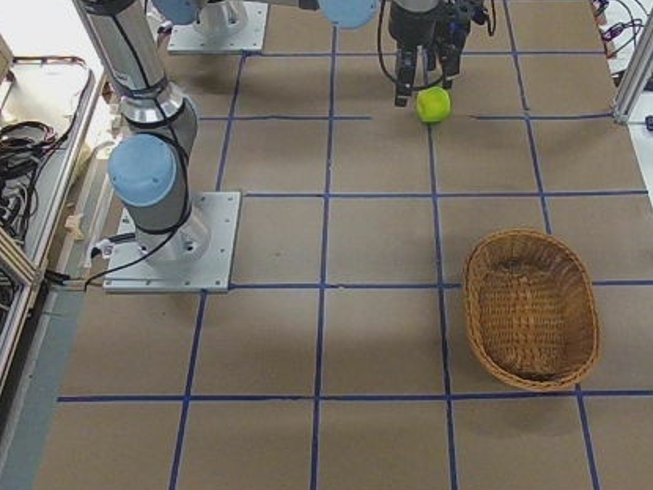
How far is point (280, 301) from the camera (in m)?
1.166
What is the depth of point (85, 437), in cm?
103.0
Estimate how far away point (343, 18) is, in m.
0.734
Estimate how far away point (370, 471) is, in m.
0.997
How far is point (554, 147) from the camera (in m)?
1.373
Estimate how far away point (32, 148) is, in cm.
225.1
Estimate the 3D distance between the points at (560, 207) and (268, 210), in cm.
64.5
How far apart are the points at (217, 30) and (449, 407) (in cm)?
118.1
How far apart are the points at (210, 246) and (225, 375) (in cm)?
29.3
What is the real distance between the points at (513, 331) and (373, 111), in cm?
68.7
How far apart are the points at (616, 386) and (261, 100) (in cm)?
106.4
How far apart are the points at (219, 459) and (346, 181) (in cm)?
66.5
